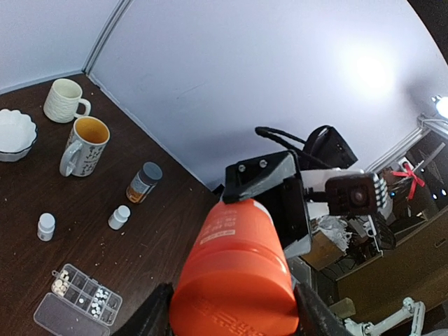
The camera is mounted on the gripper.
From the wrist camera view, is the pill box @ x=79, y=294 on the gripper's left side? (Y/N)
Y
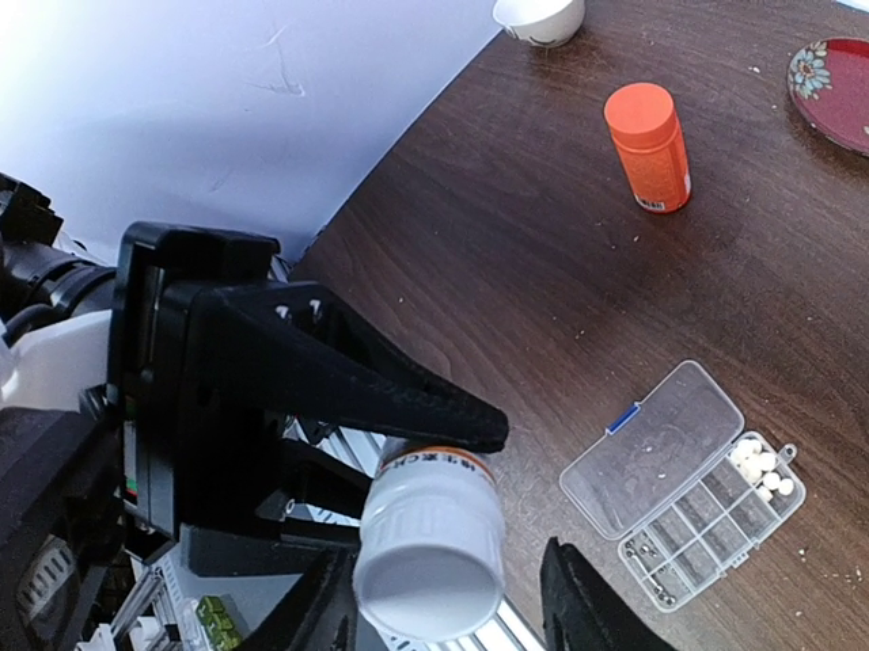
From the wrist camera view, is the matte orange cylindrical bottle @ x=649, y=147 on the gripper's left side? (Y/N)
N
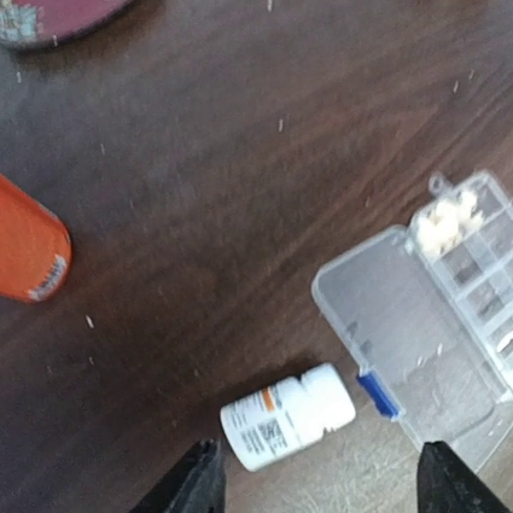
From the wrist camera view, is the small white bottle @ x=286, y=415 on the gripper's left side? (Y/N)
Y
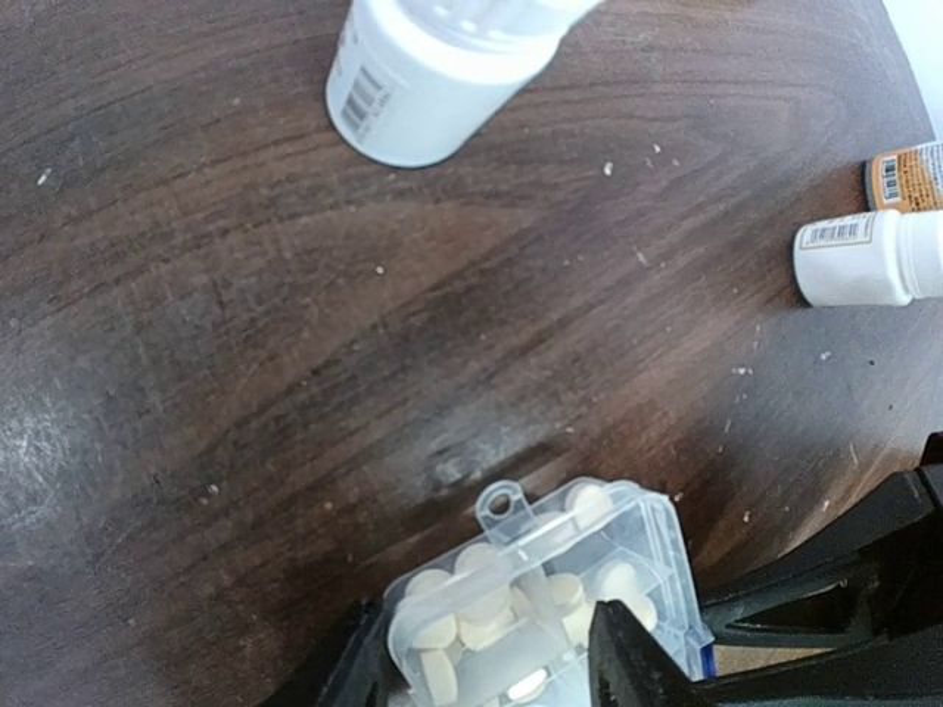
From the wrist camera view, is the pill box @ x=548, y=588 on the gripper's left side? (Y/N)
N
